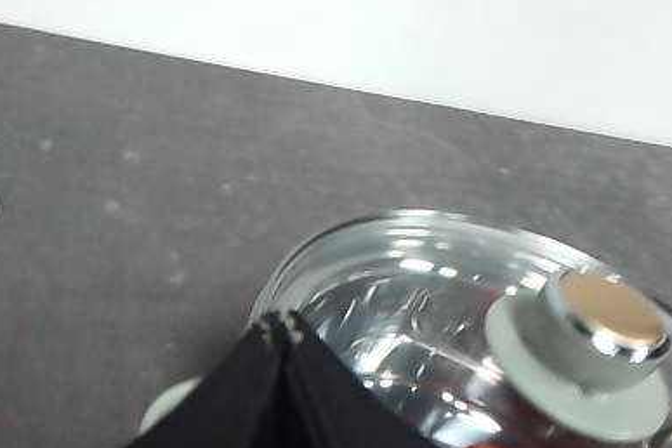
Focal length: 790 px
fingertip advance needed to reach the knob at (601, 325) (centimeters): 13.0
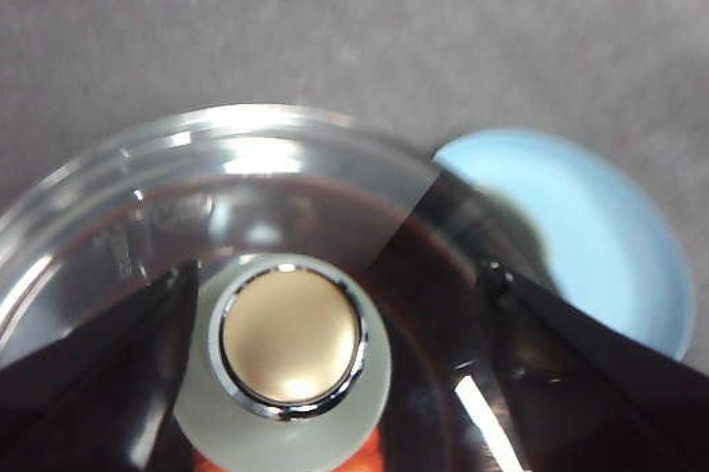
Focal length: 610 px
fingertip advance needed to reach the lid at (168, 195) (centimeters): 14.7
